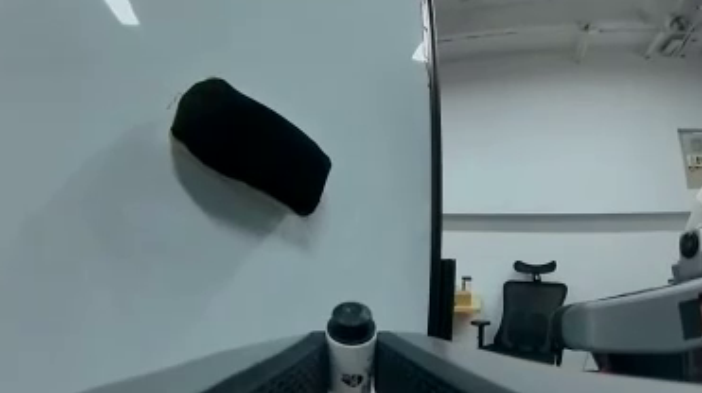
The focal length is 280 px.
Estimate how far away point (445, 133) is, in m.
2.692
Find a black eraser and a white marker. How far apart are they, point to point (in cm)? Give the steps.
Black eraser: at (241, 138), depth ≈ 17.4 cm
White marker: at (349, 329), depth ≈ 10.5 cm
Offset in the image plane ≈ 11.3 cm
Depth offset = 17.4 − 10.5 = 6.9 cm
Straight-line distance = √(offset in the image plane² + depth offset²) = √(11.3² + 6.9²) = 13.2 cm
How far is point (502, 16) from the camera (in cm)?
225.5
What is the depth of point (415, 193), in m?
0.340
